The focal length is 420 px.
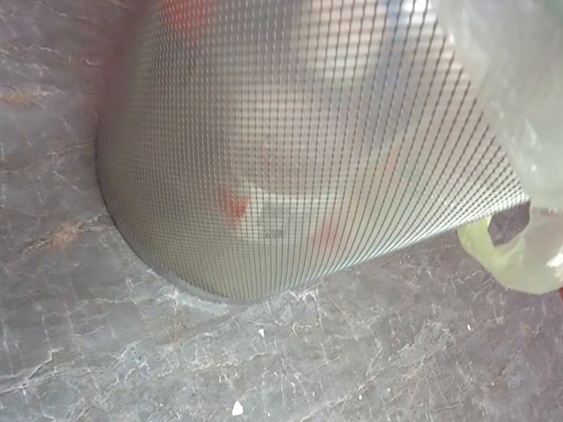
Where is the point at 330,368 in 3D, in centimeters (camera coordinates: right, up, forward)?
(4.3, -13.0, 36.9)

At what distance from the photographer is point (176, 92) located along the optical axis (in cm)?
21.7

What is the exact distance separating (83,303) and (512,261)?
0.252m

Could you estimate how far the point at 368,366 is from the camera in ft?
1.299

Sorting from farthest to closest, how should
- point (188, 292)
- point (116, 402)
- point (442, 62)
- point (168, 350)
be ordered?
point (188, 292) → point (168, 350) → point (116, 402) → point (442, 62)

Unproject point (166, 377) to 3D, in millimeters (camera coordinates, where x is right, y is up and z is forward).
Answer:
(-80, -108, 287)

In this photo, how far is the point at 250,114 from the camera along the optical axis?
0.189 metres

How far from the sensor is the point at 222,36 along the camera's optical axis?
18.2 centimetres

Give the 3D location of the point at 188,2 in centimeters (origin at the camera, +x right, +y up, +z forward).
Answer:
(-4.1, 8.6, 19.3)

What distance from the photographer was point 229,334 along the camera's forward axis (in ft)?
1.071

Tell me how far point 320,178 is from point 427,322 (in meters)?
0.337

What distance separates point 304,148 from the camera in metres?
0.182

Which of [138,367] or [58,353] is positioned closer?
[58,353]

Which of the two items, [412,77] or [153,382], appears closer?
[412,77]

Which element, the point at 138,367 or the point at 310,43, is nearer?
the point at 310,43

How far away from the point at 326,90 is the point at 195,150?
0.286 ft

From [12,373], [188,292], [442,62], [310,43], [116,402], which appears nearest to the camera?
[442,62]

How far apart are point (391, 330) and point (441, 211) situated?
276mm

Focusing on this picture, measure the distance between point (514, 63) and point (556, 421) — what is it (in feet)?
1.976

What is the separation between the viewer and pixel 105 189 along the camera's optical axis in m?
0.306

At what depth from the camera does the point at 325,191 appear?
0.195 m

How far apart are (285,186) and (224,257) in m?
0.087

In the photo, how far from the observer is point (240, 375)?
0.319 m
